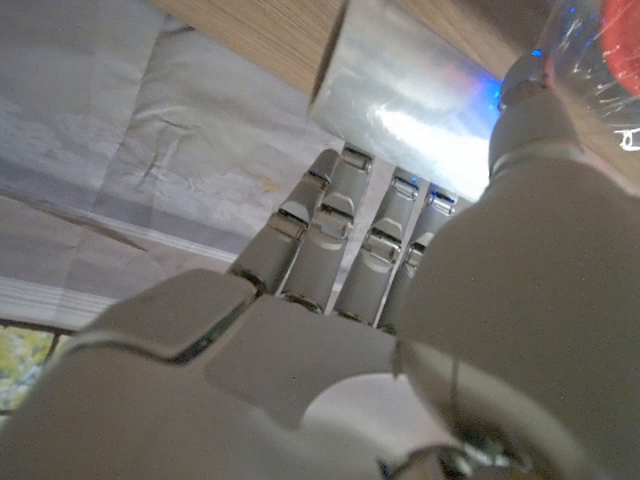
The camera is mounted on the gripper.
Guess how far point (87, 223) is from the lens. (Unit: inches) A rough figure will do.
12 inches
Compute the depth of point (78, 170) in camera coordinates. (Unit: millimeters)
300 millimeters
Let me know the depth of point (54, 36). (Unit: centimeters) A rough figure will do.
30 centimeters
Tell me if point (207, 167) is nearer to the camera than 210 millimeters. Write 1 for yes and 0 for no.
0
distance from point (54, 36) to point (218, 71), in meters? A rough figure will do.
0.13 meters
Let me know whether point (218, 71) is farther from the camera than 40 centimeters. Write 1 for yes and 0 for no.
0
